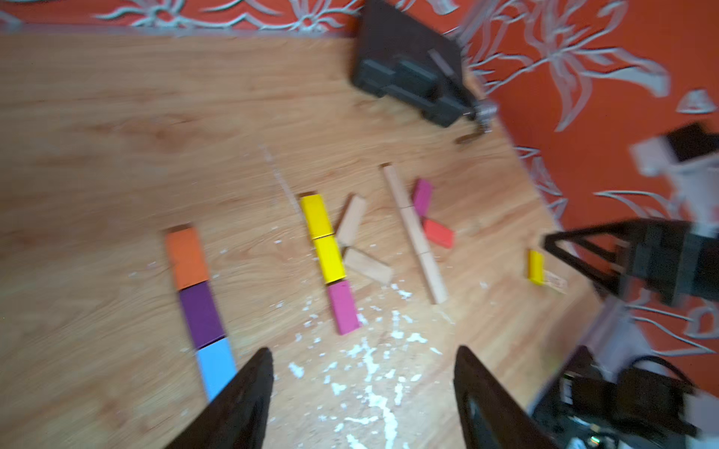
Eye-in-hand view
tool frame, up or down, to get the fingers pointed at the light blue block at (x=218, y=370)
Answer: Down.
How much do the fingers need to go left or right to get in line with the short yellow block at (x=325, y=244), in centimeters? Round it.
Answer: Left: 5 centimeters.
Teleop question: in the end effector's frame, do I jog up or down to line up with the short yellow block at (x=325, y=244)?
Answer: Down.
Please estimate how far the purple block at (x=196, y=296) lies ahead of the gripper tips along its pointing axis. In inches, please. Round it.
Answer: 6 inches.
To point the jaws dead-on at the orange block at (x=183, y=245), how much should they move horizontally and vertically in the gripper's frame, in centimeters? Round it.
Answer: Left: 20 centimeters, down: 7 centimeters.
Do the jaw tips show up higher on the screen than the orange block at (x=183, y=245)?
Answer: No.
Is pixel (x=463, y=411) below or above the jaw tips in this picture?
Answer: Below.
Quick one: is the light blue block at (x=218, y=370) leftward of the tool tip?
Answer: Yes.
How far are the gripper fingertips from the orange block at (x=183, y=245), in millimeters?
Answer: 279 millimeters.
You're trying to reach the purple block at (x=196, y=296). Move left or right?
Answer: Left.
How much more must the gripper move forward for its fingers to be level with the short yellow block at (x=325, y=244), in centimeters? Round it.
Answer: 23 centimeters.
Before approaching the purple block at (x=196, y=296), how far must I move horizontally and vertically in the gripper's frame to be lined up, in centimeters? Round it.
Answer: Left: 18 centimeters, down: 11 centimeters.
